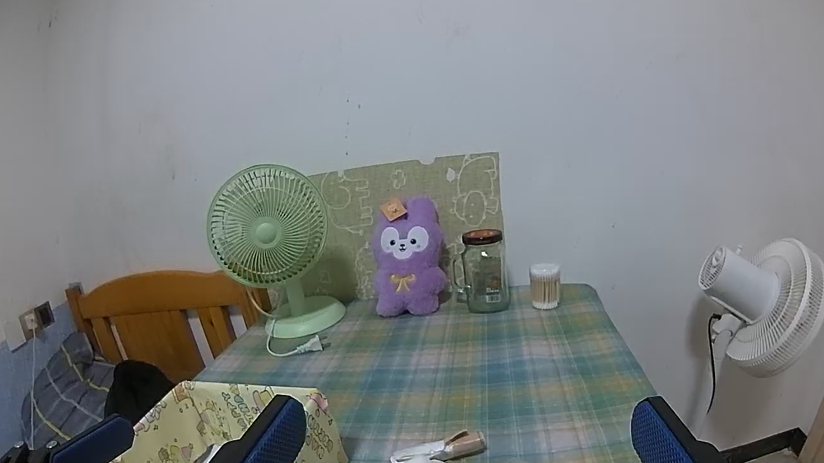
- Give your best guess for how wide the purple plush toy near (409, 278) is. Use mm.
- Close to 122 millimetres.
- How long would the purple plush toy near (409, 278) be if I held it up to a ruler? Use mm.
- Best guess, 186 millimetres.
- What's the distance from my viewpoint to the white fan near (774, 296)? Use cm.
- The white fan near (774, 296) sits about 58.2 centimetres away.
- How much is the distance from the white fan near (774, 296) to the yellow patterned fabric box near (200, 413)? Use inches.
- Around 36.6 inches, point to point.
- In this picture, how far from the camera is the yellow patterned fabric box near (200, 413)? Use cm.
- It's about 36.3 centimetres away.
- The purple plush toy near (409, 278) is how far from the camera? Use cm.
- Somewhere near 71.3 centimetres.
